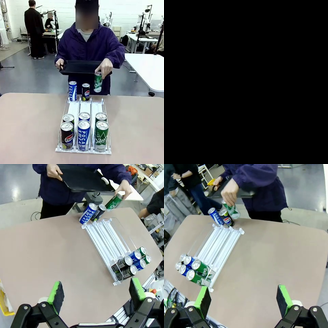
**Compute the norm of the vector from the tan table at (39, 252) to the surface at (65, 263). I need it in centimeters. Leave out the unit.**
12.7

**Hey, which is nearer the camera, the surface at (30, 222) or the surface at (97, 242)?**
surface at (30, 222)

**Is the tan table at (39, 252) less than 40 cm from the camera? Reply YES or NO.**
NO

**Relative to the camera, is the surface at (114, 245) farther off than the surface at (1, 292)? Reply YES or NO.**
NO

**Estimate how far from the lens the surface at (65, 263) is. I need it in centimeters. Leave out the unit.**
56.3

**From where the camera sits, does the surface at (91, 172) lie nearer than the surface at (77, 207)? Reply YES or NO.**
YES

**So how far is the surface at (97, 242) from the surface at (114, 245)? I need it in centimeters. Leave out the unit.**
13.1

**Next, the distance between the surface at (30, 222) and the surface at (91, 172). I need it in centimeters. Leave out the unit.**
54.1

